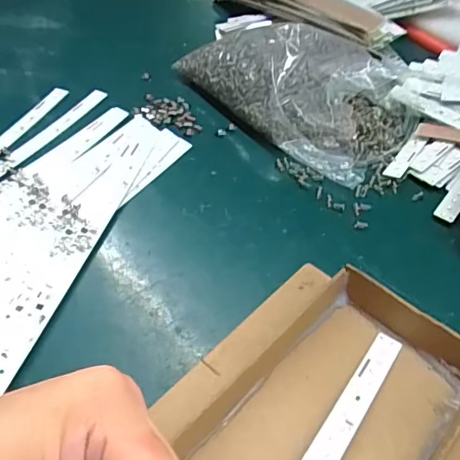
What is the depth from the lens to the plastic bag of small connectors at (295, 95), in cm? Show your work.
Opposite edges: (224, 35), (398, 151)
True size across the view ~ 23.0 cm
Size in pixels = sqrt((398 - 224)**2 + (151 - 35)**2) = 209 px
Focal length ~ 480 px
Depth = focal length * true size / size in pixels = 480 * 23.0 / 209 = 52.8 cm
